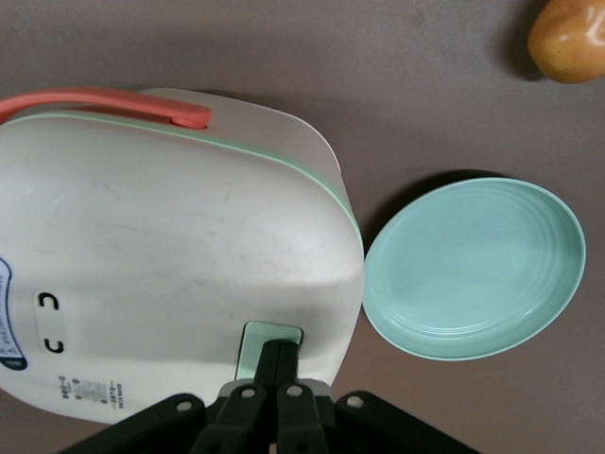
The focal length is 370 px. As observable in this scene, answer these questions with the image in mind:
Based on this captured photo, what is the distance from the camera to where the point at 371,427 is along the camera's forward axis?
90mm

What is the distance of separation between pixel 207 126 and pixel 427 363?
0.363m

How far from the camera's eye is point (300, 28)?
0.873 feet

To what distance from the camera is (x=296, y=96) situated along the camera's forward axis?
28.7 centimetres

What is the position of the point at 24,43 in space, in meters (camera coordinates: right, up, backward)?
(-0.217, 0.141, -0.278)

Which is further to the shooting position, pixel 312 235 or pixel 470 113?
pixel 470 113

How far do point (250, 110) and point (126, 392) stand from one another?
0.575ft

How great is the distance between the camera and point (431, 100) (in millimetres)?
285

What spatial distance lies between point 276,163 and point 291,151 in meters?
0.021

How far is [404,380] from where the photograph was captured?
42.1cm

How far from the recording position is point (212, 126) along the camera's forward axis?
16.8 cm

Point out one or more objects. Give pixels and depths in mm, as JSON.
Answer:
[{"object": "green plate", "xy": [473, 270], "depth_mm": 348}, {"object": "orange bun", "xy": [570, 38], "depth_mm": 222}, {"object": "small green button", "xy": [268, 338], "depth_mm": 155}, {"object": "coral handle", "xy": [106, 96], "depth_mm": 151}, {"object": "cooker", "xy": [171, 256], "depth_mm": 138}]

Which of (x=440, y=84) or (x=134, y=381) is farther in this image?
(x=440, y=84)

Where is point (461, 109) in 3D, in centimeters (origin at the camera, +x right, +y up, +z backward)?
(12.3, 9.4, -28.8)

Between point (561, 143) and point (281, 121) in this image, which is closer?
point (281, 121)

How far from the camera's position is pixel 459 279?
0.352 metres

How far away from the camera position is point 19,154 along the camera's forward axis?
0.132 metres

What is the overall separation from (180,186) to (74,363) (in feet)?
0.331
